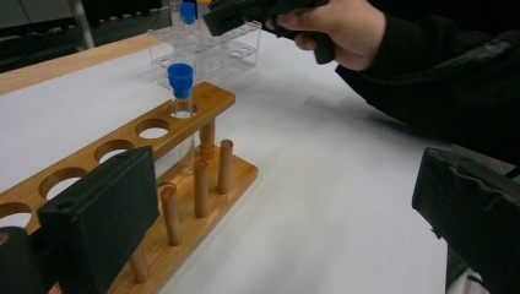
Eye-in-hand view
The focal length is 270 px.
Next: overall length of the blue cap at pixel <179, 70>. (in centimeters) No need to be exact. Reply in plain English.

About 2 cm.

